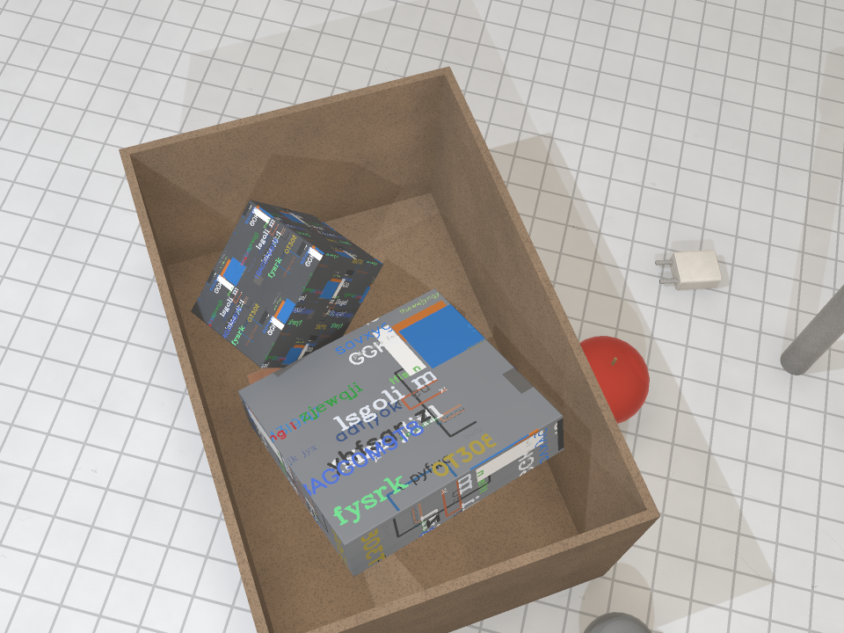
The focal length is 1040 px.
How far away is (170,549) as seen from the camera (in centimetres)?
80.1

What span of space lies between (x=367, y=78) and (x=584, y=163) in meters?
0.228

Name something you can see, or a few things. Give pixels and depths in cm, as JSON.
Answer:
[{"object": "box", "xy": [400, 427], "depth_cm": 69.2}]

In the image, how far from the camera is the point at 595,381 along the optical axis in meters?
0.698

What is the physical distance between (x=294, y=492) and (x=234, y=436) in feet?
0.225

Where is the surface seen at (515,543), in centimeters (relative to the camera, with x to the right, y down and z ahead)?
(7.4, 17.9, 81.5)

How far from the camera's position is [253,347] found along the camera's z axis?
720mm

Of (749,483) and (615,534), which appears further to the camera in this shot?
(749,483)

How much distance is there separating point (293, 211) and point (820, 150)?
54.3cm

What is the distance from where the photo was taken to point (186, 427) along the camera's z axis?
2.772ft

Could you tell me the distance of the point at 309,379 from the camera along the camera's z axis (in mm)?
732

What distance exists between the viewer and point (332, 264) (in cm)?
71.6

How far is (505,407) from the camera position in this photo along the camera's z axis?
694mm

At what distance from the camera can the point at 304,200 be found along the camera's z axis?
0.893m

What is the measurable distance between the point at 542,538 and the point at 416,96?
1.192 feet

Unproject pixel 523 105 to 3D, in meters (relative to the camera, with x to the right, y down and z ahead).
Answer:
(0.099, -0.206, 1.011)

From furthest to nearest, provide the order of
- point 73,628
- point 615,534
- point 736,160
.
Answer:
point 736,160, point 73,628, point 615,534

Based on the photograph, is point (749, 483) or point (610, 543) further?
point (749, 483)
